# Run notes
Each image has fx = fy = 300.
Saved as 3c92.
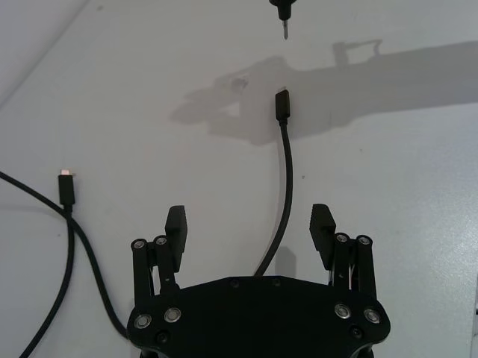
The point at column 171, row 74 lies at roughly thirty-five centimetres from the camera.
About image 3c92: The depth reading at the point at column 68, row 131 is thirty-three centimetres.
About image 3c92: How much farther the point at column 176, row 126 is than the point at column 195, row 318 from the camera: twenty-one centimetres.
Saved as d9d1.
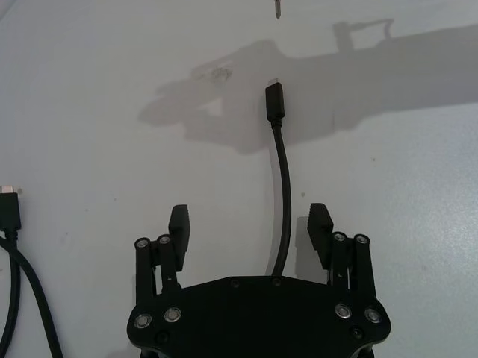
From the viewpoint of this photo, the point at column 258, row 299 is eleven centimetres away.
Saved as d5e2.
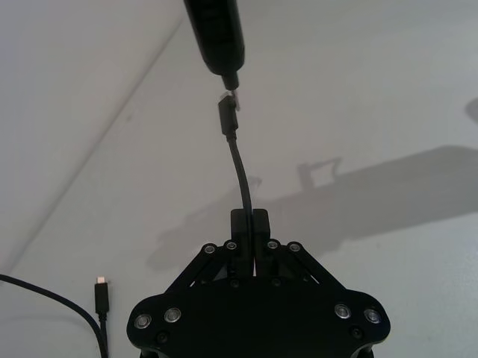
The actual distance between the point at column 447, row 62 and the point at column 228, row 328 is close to thirty-eight centimetres.
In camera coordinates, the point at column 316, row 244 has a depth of twenty-four centimetres.
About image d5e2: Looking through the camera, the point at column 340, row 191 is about twenty-seven centimetres away.
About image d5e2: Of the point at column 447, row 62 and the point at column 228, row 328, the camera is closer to the point at column 228, row 328.
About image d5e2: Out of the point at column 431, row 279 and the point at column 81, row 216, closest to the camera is the point at column 431, row 279.
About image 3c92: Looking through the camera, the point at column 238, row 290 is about eleven centimetres away.
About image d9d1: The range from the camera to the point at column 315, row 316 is ten centimetres.
